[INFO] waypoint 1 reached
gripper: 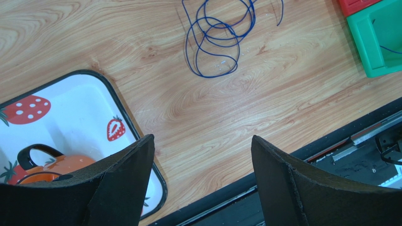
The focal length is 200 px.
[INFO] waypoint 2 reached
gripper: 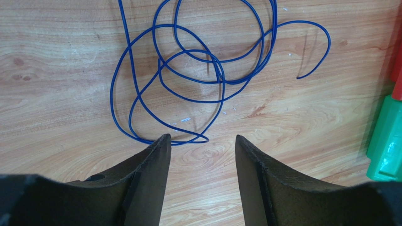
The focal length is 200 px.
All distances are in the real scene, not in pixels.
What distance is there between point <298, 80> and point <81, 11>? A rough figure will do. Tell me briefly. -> Estimated: 196 mm.
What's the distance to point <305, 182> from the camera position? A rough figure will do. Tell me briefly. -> About 69 mm.
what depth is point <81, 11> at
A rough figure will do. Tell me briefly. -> It's 132 mm away.
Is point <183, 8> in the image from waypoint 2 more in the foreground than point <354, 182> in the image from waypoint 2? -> yes
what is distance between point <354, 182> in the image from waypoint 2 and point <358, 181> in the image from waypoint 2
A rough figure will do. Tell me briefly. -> Close to 10 mm.
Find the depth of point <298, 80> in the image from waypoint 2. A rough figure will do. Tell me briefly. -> It's about 208 mm away.
